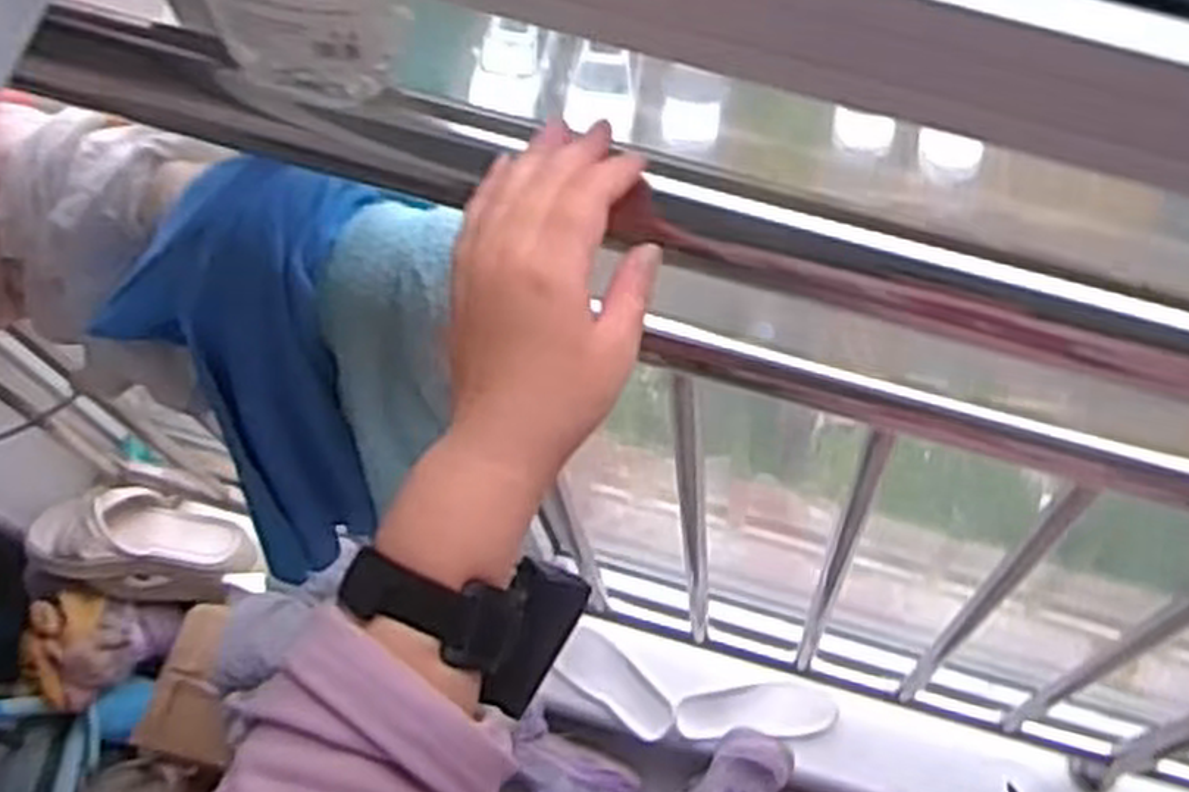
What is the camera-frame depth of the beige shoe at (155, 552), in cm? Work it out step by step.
Opposite edges: (41, 512), (249, 571)
True size across the line of sight ≈ 27.7 cm
Size in pixels = √((249 − 41)² + (571 − 512)²) = 216 px
Focal length ≈ 1140 px
Distance = focal length × true size ÷ size in pixels = 1140 × 27.7 ÷ 216 = 146.2 cm
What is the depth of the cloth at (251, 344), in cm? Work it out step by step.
Opposite edges: (272, 161), (275, 582)
True size across the line of sight ≈ 27.3 cm
Size in pixels = √((275 − 272)² + (582 − 161)²) = 421 px
Distance = focal length × true size ÷ size in pixels = 1140 × 27.3 ÷ 421 = 73.9 cm
